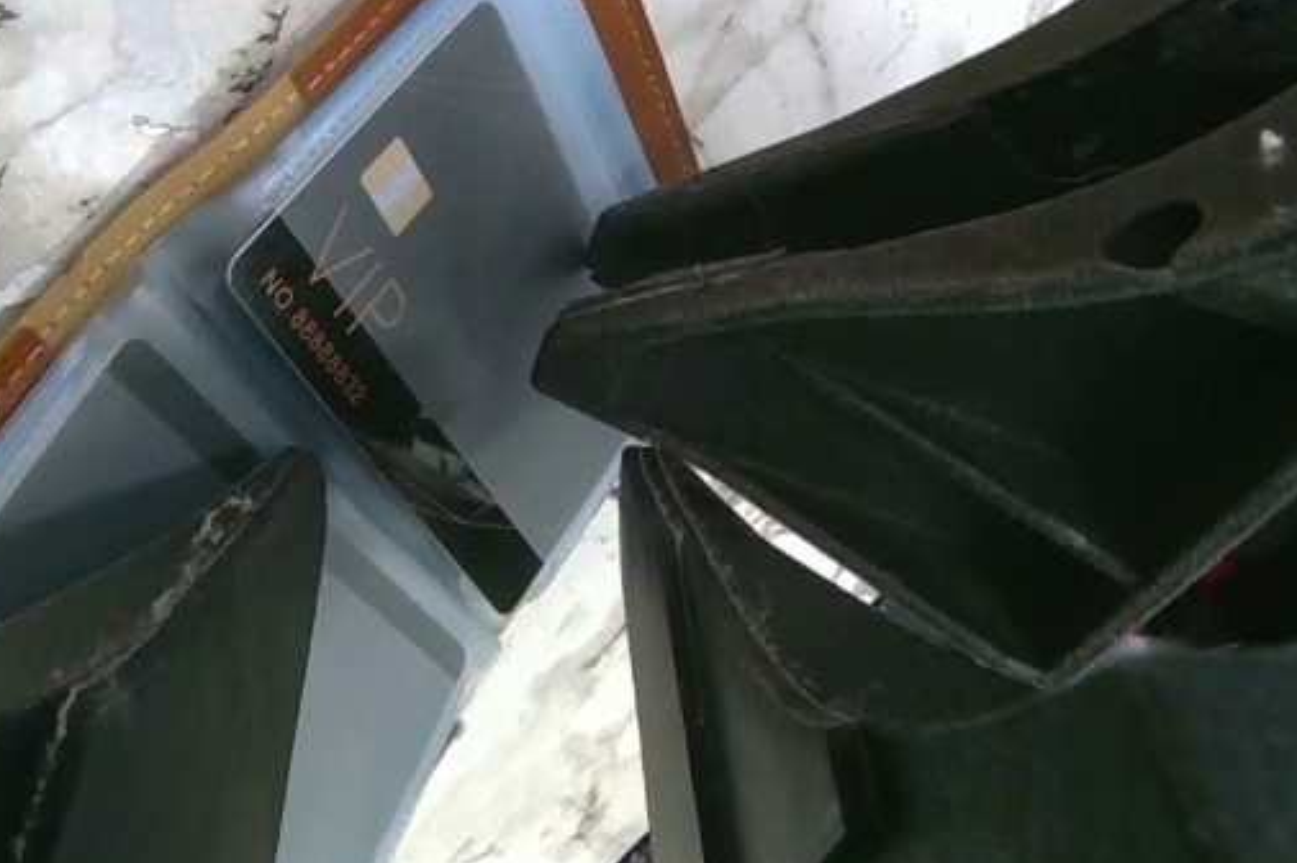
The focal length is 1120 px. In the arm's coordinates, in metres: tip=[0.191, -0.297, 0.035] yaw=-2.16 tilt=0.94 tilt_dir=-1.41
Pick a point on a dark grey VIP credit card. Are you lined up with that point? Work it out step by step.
Dark grey VIP credit card: pixel (409, 268)
Spot straight below the gripper: (399, 441)
Gap right in the picture ≈ 0.002 m
Gap up in the picture ≈ 0.026 m
Picture right, in the arm's axes = (cos(yaw), sin(yaw)) = (cos(-2.16), sin(-2.16)) = (-0.556, -0.831)
Picture up, in the arm's axes = (-sin(yaw), cos(yaw)) = (0.831, -0.556)
Move = gap right × picture right + gap up × picture up = 0.002 × (-0.556, -0.831) + 0.026 × (0.831, -0.556) = (0.020, -0.016) m
New position = tip + move = (0.191, -0.297) + (0.020, -0.016) = (0.211, -0.313) m
Length of the move = √(0.020² + (-0.016)²) = 0.026 m
Lined up (within 0.02 m)? 0.026 ≥ 0.02, so no
